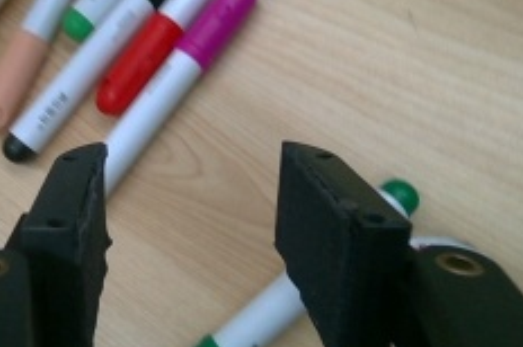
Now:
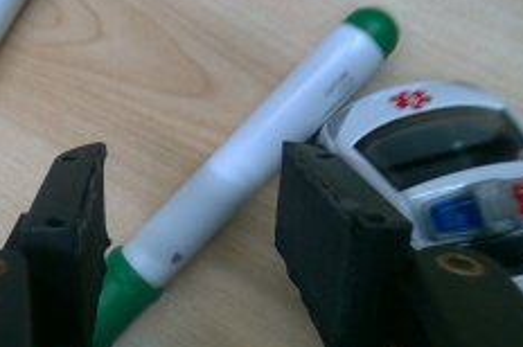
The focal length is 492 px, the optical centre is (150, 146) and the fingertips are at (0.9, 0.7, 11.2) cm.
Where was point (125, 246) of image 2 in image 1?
[213, 335]
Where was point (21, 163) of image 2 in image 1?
[133, 262]
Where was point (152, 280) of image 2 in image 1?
out of view
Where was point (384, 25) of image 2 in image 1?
[408, 194]
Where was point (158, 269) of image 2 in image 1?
out of view
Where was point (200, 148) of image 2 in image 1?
[272, 266]
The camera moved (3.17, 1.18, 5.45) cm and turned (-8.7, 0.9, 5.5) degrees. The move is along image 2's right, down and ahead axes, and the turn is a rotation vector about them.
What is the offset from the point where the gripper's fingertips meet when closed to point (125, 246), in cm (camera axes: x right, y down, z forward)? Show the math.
In image 1: (213, 335)
Lens distortion: small
Without the rotation = (213, 335) rotated by (8.7, -0.9, -5.5) degrees = (216, 247)
Disparity in x = 216 - 125 = 91 px
Pixels from centre = 216 - 150 = 66 px
Depth = (focal length * move right - pixels from centre * move ahead) / disparity = (492 * 3.17 - 66 * 5.45) / 91 = (1559.64 - 359.7) / 91 = 1199.94 / 91 = 13.2 cm
Right of the camera = (x - centre x) * depth / focal length = (125 - 150) * 13.2 / 492 = -0.7 cm
Down from the camera = (y - centre y) * depth / focal length = (246 - 146) * 13.2 / 492 = 2.7 cm
Offset = (right, down, depth) - fingertips = (-0.7, 2.7, 13.2) - (0.9, 0.7, 11.2) = (-1.6, 2.0, 2.0) cm
If I closed now, would that point be between the fingertips? no
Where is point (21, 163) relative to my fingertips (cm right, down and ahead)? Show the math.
In image 1: (133, 262)
Lens distortion: small
Without the rotation = (133, 262) rotated by (8.7, -0.9, -5.5) degrees = (133, 187)
Disparity in x = 133 - 21 = 112 px
Pixels from centre = 133 - 150 = -17 px
Depth = (focal length * move right - pixels from centre * move ahead) / disparity = (492 * 3.17 - (-17) * 5.45) / 112 = (1559.64 - (-92.65)) / 112 = 1652.29 / 112 = 14.8 cm
Right of the camera = (x - centre x) * depth / focal length = (21 - 150) * 14.8 / 492 = -3.9 cm
Down from the camera = (y - centre y) * depth / focal length = (163 - 146) * 14.8 / 492 = 0.5 cm
Offset = (right, down, depth) - fingertips = (-3.9, 0.5, 14.8) - (0.9, 0.7, 11.2) = (-4.8, -0.2, 3.6) cm
If I closed now, would that point be between the fingertips? no
